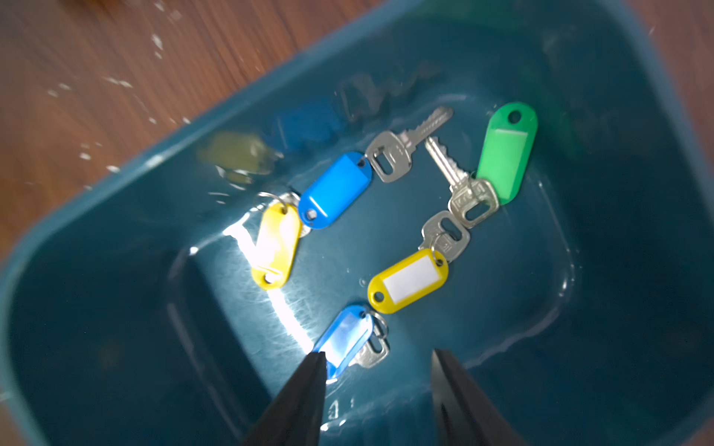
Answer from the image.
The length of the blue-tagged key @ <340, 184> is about five centimetres.
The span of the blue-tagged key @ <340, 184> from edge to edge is two centimetres.
